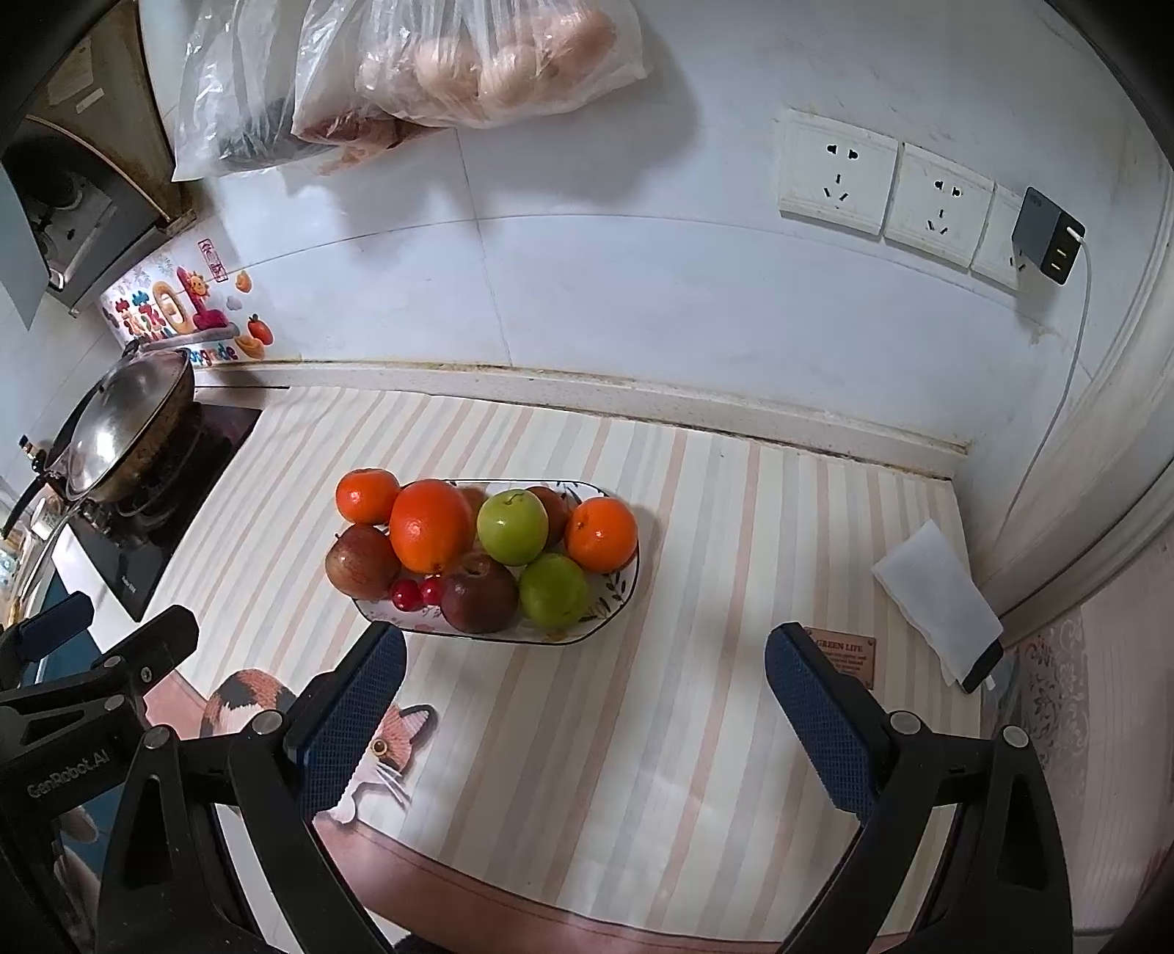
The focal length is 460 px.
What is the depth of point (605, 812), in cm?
28.1
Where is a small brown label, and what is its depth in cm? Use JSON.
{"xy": [853, 654], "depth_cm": 32.9}
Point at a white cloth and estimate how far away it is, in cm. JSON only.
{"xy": [923, 577], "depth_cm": 34.1}
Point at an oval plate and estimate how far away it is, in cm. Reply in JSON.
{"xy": [613, 591], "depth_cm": 37.0}
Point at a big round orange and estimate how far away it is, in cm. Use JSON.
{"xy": [601, 534], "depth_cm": 35.6}
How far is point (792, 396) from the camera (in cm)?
43.2
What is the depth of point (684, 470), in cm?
45.9
